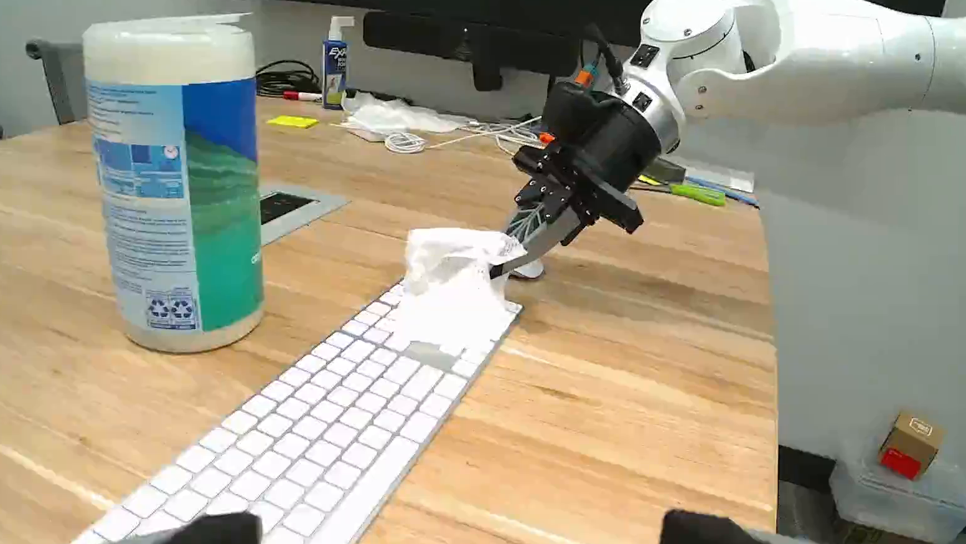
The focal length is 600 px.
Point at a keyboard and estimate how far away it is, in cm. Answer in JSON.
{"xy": [312, 457], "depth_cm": 34.0}
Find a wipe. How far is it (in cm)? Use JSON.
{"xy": [450, 306], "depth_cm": 51.7}
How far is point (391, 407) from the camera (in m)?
0.389
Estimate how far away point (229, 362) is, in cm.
42.1
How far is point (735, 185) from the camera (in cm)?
108.5
